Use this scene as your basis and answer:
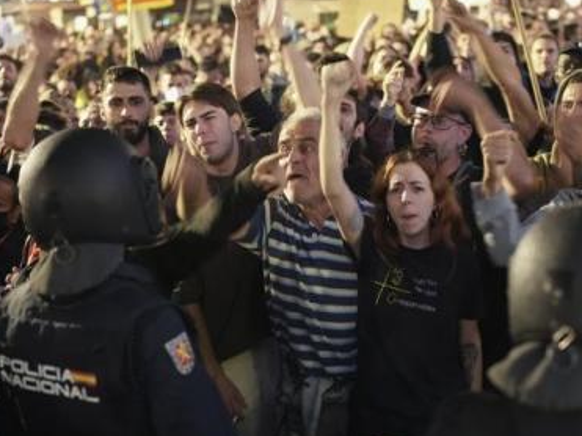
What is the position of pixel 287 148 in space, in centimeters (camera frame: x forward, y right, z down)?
(425, -1, -27)

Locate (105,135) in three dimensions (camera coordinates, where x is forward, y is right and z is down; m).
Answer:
(3.03, -0.50, -0.22)

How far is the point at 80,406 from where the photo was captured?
282 cm

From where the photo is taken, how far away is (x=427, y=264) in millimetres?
4010

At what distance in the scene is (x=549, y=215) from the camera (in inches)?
88.9

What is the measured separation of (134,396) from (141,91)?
3.83 meters

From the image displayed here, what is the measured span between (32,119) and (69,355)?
3.00 meters

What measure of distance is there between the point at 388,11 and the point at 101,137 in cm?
1111

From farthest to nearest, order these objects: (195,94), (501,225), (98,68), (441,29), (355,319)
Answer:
(98,68)
(441,29)
(195,94)
(355,319)
(501,225)

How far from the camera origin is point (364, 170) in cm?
565

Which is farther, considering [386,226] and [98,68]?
[98,68]

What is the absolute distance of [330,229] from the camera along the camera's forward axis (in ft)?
13.7

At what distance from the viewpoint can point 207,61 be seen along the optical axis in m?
11.6

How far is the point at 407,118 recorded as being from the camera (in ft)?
23.8

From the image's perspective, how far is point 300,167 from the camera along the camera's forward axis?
4.18m

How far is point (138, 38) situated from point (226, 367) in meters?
21.1

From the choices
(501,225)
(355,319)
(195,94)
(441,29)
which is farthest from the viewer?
(441,29)

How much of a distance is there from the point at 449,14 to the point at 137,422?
3.92m

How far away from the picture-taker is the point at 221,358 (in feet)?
14.3

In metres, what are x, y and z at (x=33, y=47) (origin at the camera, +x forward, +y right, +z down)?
(5.24, -1.20, -0.80)

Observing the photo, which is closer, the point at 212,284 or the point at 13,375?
the point at 13,375

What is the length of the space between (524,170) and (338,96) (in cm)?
81
